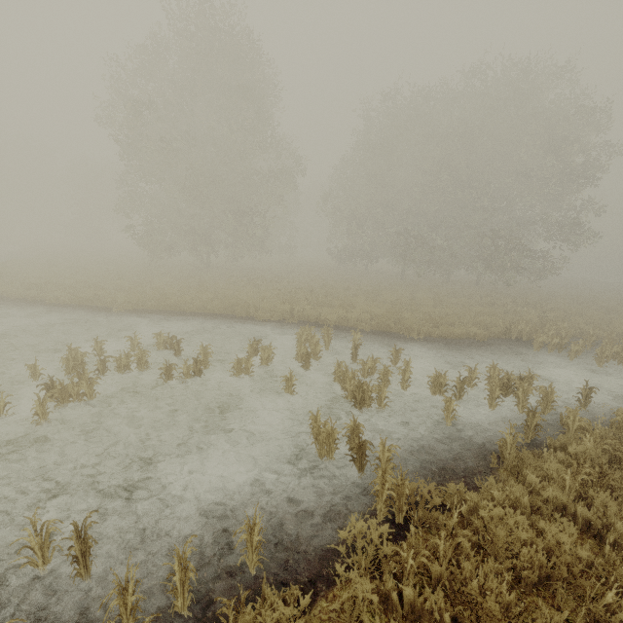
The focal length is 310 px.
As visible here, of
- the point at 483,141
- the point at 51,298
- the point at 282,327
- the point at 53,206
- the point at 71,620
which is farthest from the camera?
the point at 53,206

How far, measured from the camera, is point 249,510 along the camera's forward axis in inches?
177

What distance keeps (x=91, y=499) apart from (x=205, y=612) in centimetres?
260

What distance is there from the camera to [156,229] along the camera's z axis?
25.8 m

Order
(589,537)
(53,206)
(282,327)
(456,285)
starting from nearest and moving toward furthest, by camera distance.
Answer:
(589,537), (282,327), (456,285), (53,206)

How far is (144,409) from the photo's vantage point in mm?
7125

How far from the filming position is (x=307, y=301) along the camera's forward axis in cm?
1596

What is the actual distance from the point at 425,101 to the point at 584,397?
82.8 feet

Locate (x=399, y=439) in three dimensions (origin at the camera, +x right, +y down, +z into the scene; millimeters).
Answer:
(1802, 2618, 6371)

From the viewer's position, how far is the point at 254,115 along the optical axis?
21109mm

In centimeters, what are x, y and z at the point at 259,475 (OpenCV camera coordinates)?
(-87, 275, 523)

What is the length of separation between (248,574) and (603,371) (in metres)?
13.2

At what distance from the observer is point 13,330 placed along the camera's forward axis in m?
11.2

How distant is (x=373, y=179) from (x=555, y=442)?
995 inches

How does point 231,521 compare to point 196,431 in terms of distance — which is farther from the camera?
point 196,431

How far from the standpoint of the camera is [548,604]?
3.45 meters

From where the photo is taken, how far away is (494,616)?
282cm

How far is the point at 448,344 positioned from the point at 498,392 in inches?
207

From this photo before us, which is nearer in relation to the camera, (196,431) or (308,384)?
(196,431)

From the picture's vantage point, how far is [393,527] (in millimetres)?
4293

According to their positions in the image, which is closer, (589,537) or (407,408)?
(589,537)

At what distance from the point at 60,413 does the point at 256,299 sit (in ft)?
34.1
